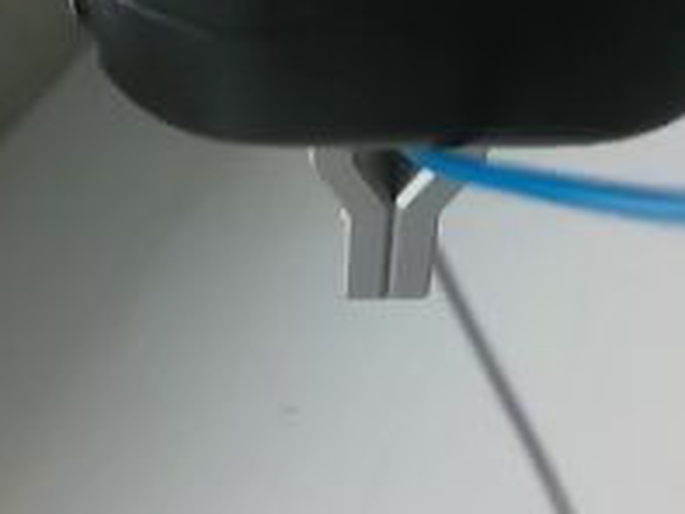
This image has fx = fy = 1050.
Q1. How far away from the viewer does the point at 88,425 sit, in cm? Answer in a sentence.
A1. The estimated depth of the point at 88,425 from the camera is 162.0 centimeters.

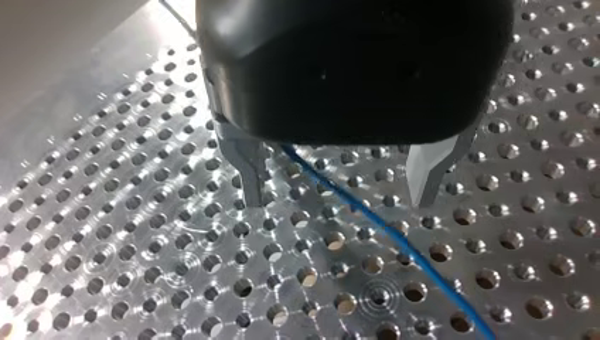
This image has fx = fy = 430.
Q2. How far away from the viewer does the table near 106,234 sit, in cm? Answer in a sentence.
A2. The estimated depth of the table near 106,234 from the camera is 21.7 centimeters.

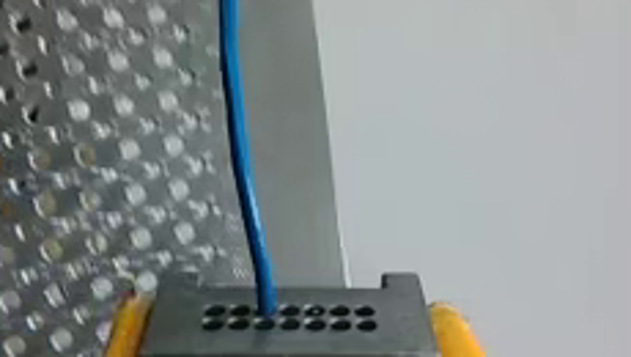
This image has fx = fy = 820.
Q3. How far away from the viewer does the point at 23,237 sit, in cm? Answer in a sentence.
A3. The estimated depth of the point at 23,237 from the camera is 36.1 centimeters.

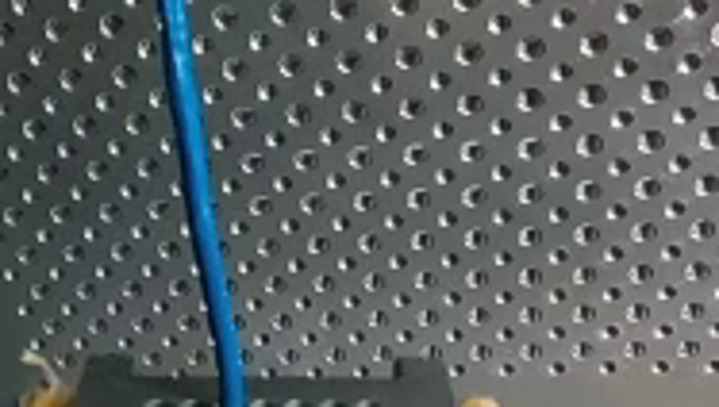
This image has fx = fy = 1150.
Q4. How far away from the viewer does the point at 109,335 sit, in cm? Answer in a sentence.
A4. The estimated depth of the point at 109,335 from the camera is 48.7 centimeters.

